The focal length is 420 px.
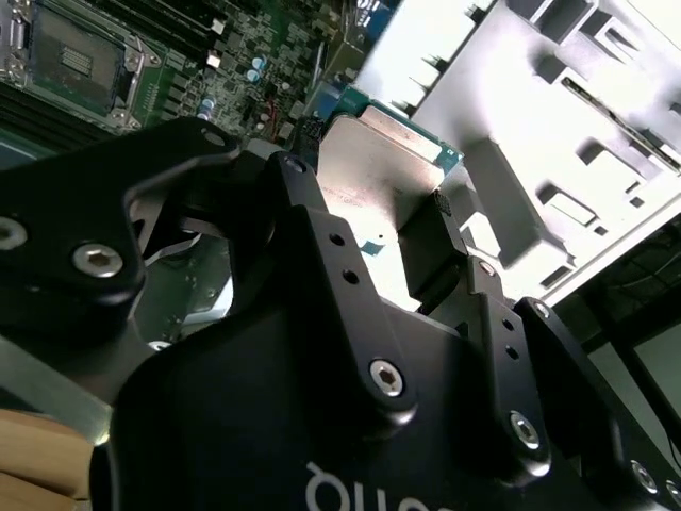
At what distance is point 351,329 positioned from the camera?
0.233 feet

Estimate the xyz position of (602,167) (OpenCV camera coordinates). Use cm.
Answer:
(22.1, -7.2, 34.8)

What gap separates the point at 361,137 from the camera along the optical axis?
0.137m

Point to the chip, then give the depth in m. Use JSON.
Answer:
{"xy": [378, 176], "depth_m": 0.146}

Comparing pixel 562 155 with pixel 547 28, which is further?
pixel 562 155

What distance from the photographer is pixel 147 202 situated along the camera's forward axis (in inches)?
3.36

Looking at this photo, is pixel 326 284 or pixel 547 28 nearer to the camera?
pixel 326 284

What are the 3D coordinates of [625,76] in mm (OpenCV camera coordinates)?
(215, -133, 312)

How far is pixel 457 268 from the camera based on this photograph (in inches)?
5.18

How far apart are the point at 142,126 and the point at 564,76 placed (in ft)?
1.026

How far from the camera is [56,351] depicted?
0.062 m

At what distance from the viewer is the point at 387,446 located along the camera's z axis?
67mm

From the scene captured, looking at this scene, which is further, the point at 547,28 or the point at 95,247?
the point at 547,28

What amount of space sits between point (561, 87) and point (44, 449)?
4.328 ft

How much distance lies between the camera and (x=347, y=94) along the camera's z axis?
13.3 centimetres

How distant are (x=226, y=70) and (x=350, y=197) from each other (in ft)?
0.663

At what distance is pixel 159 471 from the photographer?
0.168ft

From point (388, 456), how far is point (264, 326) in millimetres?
30
